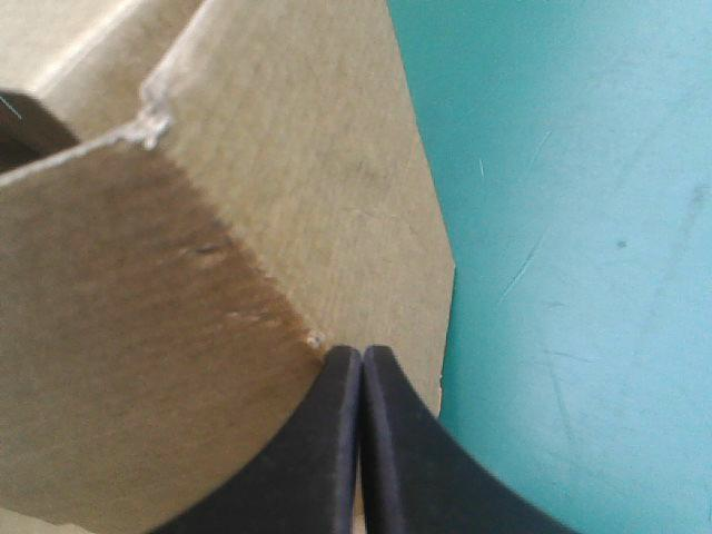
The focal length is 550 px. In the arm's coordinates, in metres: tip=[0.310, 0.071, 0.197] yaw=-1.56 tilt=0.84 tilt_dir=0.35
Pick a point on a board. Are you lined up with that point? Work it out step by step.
Board: pixel (168, 279)
Going straight down, the gripper lands at: (460, 435)
Offset right in the image ≈ -0.022 m
Offset up in the image ≈ 0.012 m
Image right, in the arm's axes = (cos(yaw), sin(yaw)) = (cos(-1.56), sin(-1.56)) = (0.011, -1.000)
Image up, in the arm's axes = (-sin(yaw), cos(yaw)) = (1.000, 0.011)
Move = offset right · image right + offset up · image up = -0.022 · (0.011, -1.000) + 0.012 · (1.000, 0.011) = (0.012, 0.022) m
New position = tip + move = (0.310, 0.071) + (0.012, 0.022) = (0.322, 0.093) m
Length of the move = √(0.012² + 0.022²) = 0.025 m
Lined up (within 0.02 m)? 0.025 ≥ 0.02, so no
